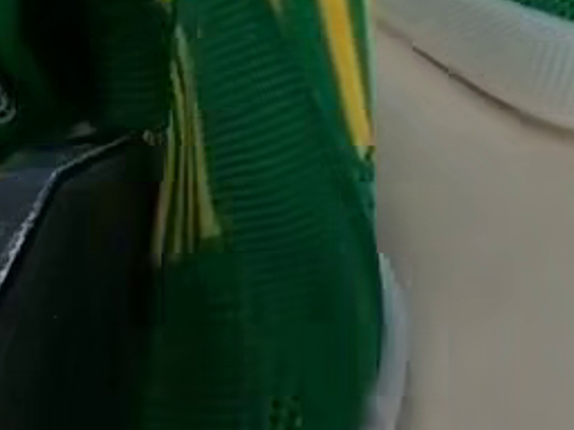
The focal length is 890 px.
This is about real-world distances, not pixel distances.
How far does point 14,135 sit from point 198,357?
39 millimetres

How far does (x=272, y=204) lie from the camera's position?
0.296 ft

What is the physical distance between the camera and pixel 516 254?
0.138 metres

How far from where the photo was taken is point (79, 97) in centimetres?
11.0

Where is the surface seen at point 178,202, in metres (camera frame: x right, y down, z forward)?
(-0.011, -0.001, 0.091)

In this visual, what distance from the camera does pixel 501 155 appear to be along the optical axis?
0.509 ft

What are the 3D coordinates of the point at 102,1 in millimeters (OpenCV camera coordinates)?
(-22, -26, 107)

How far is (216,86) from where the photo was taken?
0.088 m

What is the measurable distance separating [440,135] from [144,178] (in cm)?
7.9

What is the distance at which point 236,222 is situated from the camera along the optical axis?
0.090 meters

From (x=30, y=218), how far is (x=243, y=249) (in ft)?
0.080

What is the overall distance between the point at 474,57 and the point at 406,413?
8.0 centimetres

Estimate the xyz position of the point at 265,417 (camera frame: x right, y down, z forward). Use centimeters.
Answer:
(-0.2, 2.0, 9.1)

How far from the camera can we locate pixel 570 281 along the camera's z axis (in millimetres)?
135

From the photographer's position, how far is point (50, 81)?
0.110 m

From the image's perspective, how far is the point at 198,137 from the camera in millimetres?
90
